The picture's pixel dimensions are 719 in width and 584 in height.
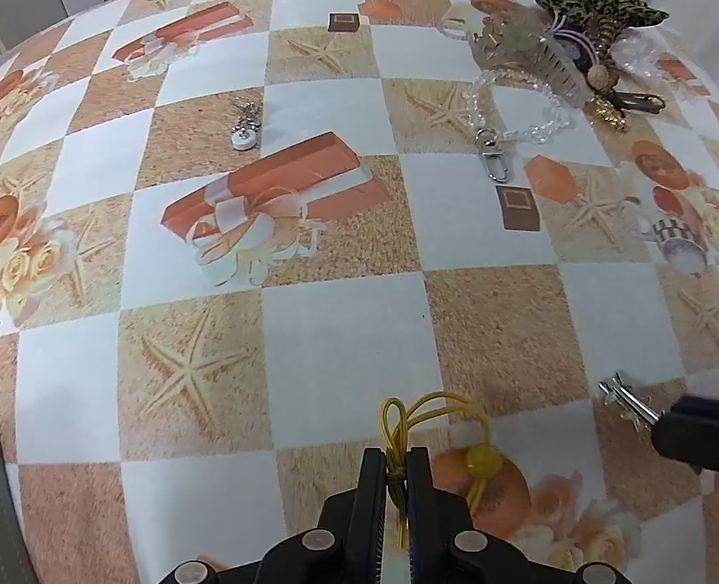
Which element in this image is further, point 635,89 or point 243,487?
point 635,89

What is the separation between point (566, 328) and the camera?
165mm

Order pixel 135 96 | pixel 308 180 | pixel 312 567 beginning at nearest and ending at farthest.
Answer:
pixel 312 567 → pixel 308 180 → pixel 135 96

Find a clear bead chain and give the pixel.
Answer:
(516, 126)

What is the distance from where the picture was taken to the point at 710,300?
17.9cm

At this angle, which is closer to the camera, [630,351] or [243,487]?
[243,487]

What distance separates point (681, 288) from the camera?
180 mm

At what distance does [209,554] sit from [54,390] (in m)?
0.101

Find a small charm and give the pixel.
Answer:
[245, 133]

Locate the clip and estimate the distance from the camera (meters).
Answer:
[626,403], 0.144 meters

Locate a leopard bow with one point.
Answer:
(600, 10)

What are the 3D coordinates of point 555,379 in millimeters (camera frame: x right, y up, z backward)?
(83, -35, -156)

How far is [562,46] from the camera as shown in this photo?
0.775 feet

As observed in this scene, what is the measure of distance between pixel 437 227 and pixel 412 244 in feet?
0.049

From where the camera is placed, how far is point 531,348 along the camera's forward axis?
0.161 m

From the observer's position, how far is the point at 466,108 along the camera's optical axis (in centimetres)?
21.4

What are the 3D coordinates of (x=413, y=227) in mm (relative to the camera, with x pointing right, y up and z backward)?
(24, 29, -180)

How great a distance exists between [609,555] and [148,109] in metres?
0.334

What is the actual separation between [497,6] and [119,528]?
1.361 feet

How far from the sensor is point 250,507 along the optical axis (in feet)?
0.435

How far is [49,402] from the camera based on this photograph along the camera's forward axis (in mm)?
143

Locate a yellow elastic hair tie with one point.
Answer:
[447, 406]
